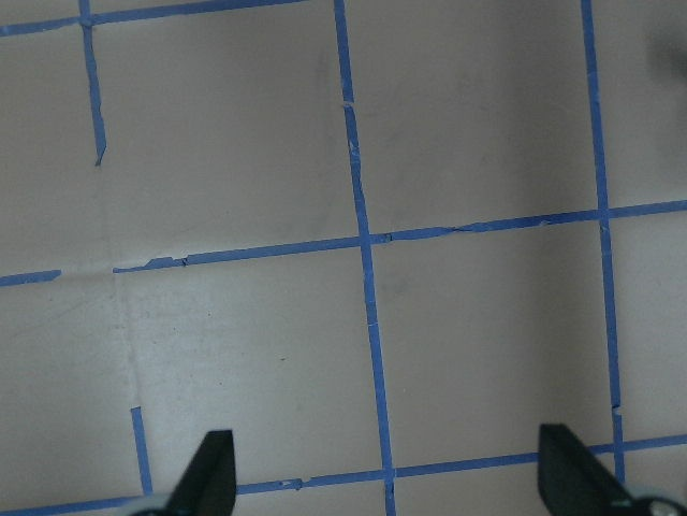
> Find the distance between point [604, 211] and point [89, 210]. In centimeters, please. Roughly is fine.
51
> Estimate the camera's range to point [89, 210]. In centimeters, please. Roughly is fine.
49
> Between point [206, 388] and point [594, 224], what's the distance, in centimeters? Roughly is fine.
42
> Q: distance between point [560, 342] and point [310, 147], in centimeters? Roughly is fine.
32
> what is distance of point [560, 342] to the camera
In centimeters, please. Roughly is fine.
50
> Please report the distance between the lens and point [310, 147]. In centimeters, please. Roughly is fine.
49
